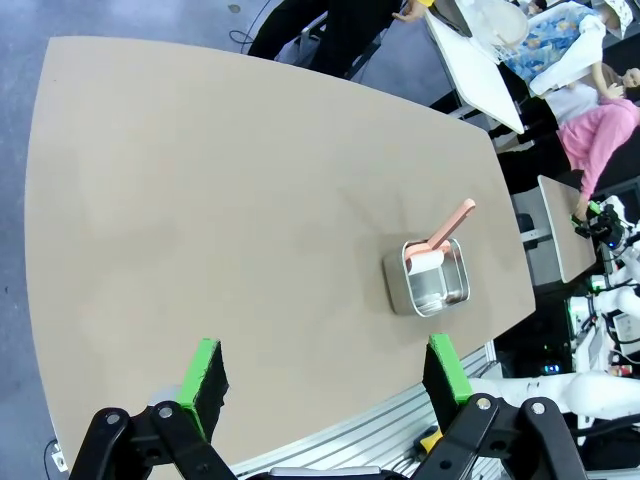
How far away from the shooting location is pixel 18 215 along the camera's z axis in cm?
92.8

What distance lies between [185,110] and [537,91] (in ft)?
6.035

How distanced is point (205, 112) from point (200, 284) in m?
0.244

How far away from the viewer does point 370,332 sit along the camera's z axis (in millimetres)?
558

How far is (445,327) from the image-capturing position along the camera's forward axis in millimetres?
674

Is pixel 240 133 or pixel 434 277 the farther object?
pixel 434 277

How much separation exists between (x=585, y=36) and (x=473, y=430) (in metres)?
1.921

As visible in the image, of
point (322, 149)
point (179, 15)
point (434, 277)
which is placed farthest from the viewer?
point (179, 15)

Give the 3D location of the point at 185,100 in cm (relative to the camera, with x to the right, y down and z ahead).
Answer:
(-18.9, -20.5, 46.3)

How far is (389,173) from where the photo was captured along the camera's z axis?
683mm

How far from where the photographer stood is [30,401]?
0.818 m

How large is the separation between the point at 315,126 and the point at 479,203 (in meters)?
0.527

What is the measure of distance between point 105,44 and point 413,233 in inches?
24.49

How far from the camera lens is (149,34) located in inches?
52.61

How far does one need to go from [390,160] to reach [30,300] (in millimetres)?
641

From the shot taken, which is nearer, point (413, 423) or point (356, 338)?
point (356, 338)

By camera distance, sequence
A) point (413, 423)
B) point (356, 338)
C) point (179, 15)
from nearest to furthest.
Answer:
point (356, 338)
point (413, 423)
point (179, 15)

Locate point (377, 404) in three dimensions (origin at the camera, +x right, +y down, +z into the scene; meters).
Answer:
(0.092, 0.249, 0.529)

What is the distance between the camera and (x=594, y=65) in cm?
122.2

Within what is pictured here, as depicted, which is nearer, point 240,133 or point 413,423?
point 240,133

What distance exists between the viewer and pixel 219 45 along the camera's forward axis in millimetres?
1536

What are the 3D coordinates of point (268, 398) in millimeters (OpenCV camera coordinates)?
(-64, 194, 431)

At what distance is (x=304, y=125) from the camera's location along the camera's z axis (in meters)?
0.584
